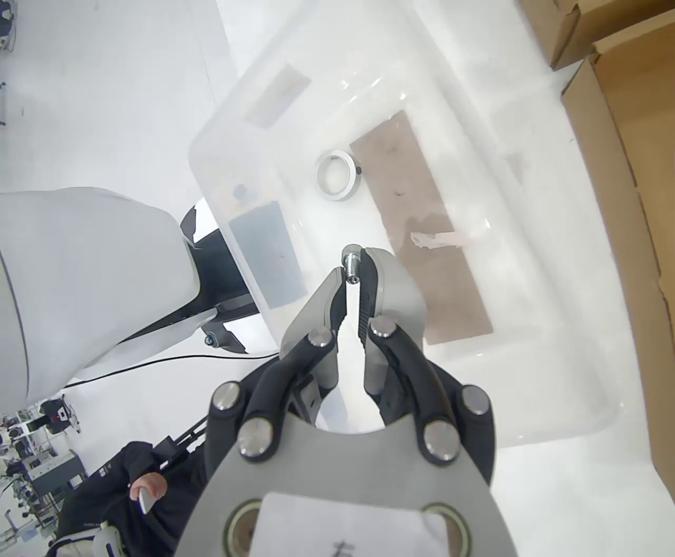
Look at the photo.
Point (x=251, y=81): less than 0.3m from camera? (yes/no)
Answer:
Yes
Checking: how far is point (x=498, y=352) from my camera right now in meters?
Answer:
0.230
What's the depth to point (x=480, y=361) in meters?
Answer:
0.237
